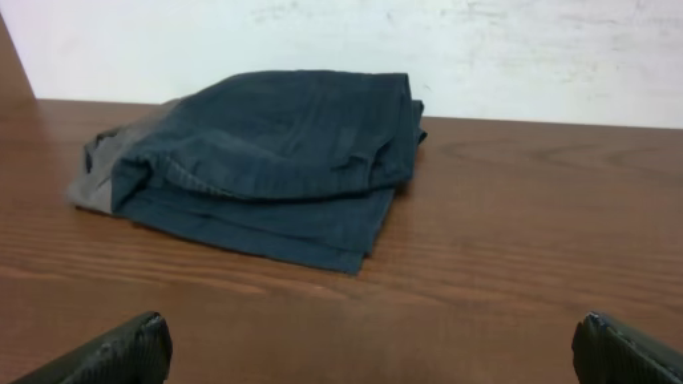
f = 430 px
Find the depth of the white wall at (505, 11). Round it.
51 centimeters
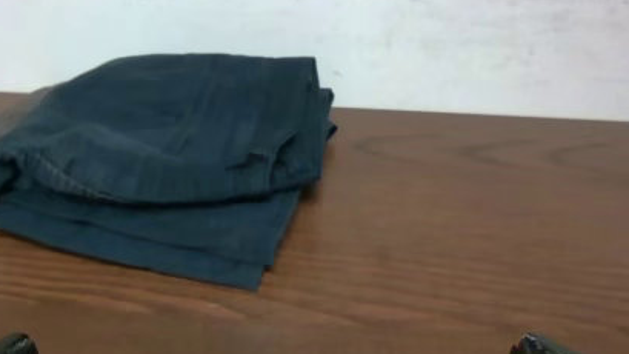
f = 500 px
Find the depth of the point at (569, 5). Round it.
55 centimeters
